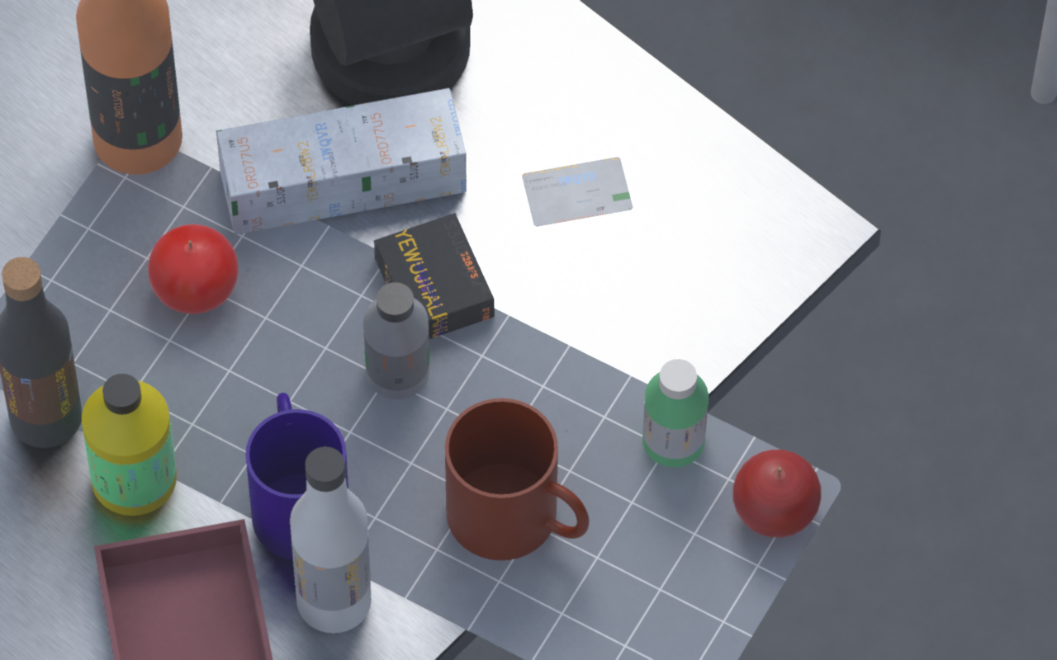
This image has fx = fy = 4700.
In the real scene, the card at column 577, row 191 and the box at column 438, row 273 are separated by 0.16 meters, point to point.
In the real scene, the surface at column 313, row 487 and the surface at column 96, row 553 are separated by 0.26 meters, point to point.
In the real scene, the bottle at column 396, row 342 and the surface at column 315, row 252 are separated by 0.18 meters, point to point.
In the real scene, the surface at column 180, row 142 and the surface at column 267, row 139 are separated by 0.10 meters, point to point.
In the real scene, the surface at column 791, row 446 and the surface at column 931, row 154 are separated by 0.39 meters, point to point.
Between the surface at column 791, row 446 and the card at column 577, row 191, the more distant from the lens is the surface at column 791, row 446.
